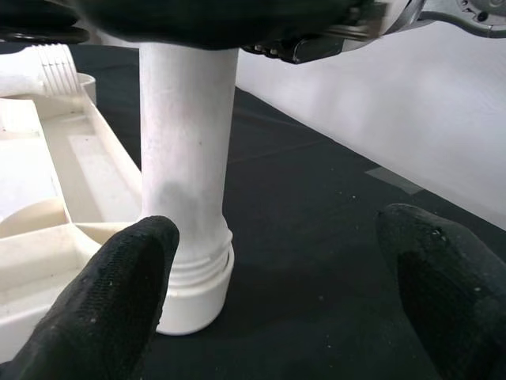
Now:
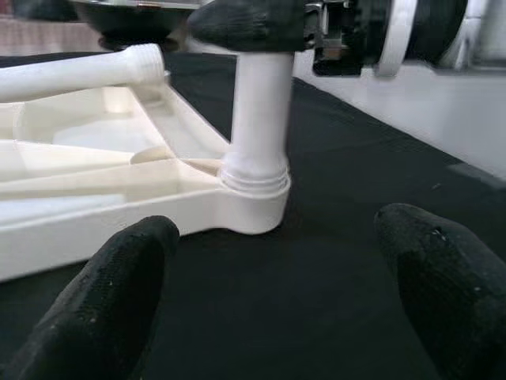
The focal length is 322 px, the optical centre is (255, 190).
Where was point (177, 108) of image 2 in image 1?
[98, 126]
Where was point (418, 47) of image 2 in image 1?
moved
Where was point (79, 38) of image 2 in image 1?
out of view
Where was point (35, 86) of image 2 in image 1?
out of view
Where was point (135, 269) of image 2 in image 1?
on the gripper
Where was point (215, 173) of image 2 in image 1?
hidden
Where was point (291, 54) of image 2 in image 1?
moved
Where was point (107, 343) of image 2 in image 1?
on the gripper
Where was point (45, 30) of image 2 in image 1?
out of view
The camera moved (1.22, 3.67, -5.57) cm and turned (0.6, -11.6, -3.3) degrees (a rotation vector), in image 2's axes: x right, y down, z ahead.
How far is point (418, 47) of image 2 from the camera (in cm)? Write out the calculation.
In image 1: it moved, so can't triangulate
Depth by eye ≈ 18.7 cm
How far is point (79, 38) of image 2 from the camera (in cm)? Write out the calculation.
In image 1: out of view, so can't triangulate
Depth by eye ≈ 109.3 cm
